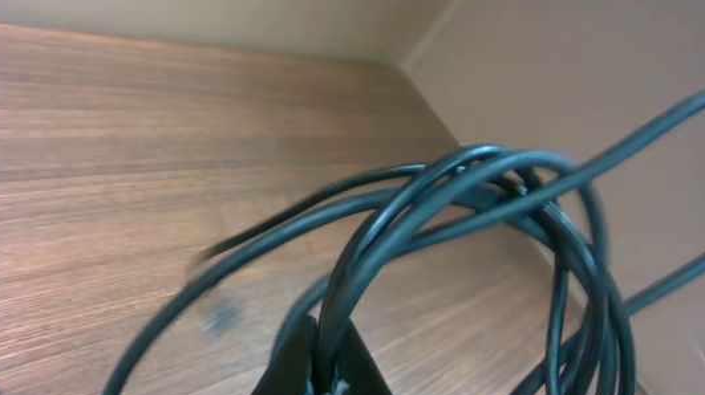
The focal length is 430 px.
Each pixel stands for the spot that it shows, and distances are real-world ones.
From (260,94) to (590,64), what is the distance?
21.40 inches

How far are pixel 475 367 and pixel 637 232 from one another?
377mm

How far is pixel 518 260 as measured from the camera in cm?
76.3

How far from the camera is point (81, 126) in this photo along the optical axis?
448 millimetres

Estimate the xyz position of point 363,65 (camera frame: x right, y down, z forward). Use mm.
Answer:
(21, -276, 893)

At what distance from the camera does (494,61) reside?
33.02 inches

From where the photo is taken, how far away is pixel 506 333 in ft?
2.070

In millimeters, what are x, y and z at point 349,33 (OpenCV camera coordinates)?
(-6, -313, 812)

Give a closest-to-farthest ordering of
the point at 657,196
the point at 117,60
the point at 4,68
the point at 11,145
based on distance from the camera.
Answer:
1. the point at 11,145
2. the point at 4,68
3. the point at 117,60
4. the point at 657,196

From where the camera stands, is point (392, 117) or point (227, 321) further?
point (392, 117)

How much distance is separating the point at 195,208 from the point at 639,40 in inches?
27.36

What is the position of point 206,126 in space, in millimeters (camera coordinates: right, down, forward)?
(-192, -93, 551)

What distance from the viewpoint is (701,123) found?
639 millimetres

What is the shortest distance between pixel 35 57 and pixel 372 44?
0.595 metres

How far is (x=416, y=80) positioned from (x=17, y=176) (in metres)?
0.785

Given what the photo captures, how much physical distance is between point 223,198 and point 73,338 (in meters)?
0.213

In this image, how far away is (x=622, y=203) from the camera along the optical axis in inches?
28.58

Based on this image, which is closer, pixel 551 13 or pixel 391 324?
pixel 391 324

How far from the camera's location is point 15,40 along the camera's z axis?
0.465m

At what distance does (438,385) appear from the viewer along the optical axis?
509 mm

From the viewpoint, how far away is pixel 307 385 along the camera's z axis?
0.065 metres

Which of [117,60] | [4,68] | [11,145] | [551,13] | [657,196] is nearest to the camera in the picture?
[11,145]

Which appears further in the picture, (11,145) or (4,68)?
(4,68)
